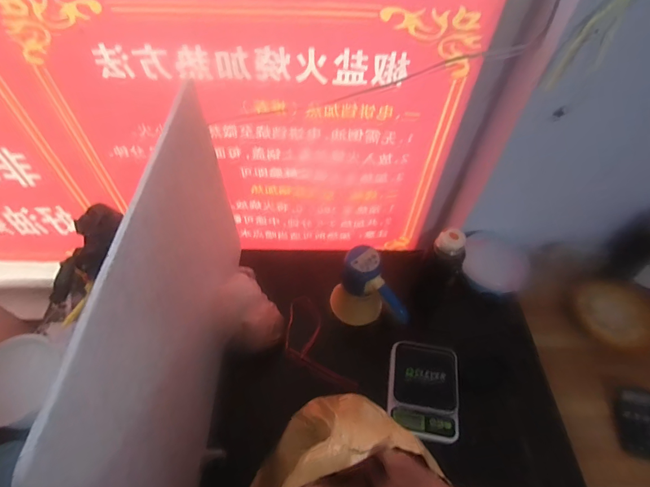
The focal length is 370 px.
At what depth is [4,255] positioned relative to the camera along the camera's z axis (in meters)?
1.42

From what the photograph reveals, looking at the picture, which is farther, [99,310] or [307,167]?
[307,167]

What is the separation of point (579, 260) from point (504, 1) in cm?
77.9

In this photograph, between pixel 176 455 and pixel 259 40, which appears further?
pixel 259 40

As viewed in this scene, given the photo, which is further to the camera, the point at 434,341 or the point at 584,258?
the point at 584,258

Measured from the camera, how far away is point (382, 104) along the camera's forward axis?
2.812ft

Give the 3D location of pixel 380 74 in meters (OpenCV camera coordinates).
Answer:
(0.119, -0.363, 0.798)

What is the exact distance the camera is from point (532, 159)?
5.189 ft

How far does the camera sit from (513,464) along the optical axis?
78.1cm

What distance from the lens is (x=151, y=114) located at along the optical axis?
0.90 metres

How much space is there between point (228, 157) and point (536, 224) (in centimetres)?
136.2

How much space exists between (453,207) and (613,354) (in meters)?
0.61

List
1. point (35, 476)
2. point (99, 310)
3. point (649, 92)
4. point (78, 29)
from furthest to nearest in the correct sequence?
1. point (649, 92)
2. point (78, 29)
3. point (99, 310)
4. point (35, 476)

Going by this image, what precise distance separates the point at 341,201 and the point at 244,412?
0.68 metres

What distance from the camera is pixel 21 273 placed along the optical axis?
145.8 cm

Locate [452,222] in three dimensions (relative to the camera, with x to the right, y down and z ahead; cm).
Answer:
(38.4, -6.4, 112.4)

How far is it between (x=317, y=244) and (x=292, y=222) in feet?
0.43

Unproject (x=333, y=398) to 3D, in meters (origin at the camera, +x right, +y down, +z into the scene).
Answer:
(0.014, 0.266, 0.641)

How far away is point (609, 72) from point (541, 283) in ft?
2.45

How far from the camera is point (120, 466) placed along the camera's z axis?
0.42 m

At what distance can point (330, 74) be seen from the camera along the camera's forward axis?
2.629ft

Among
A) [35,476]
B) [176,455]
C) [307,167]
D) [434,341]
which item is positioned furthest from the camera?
[307,167]

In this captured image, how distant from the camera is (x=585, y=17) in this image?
0.61 metres
